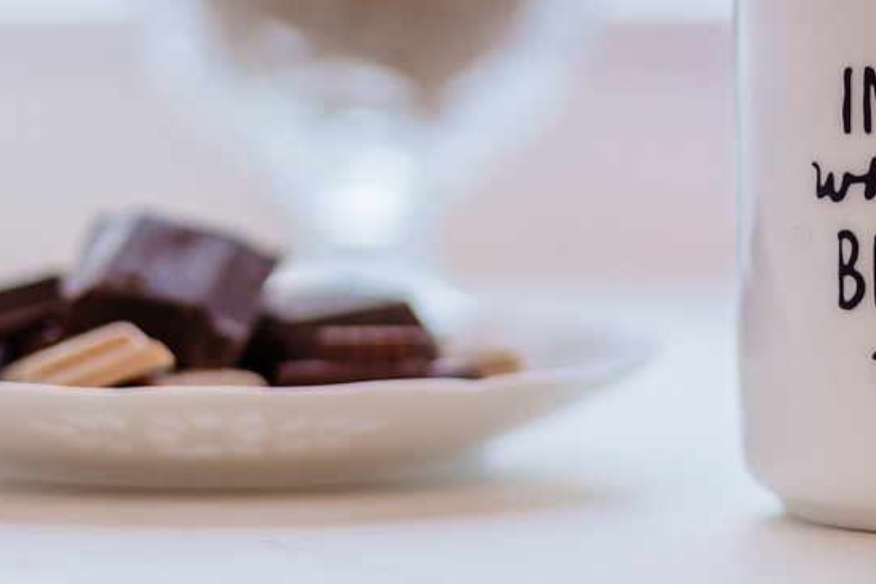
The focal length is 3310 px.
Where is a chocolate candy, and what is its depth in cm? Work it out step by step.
Pixel: (167, 286)
Edges: (71, 268), (260, 304)
Apparent size = sqrt((260 - 71)**2 + (304 - 268)**2) = 192 px
Physical size ~ 3.1 cm
Depth = focal length * physical size / apparent size = 3310 * 3.1 / 192 = 53.4 cm
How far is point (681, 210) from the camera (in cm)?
80.1
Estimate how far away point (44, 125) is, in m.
0.80
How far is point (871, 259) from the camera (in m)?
0.48
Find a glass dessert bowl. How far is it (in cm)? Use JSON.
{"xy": [376, 5], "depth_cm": 69.1}
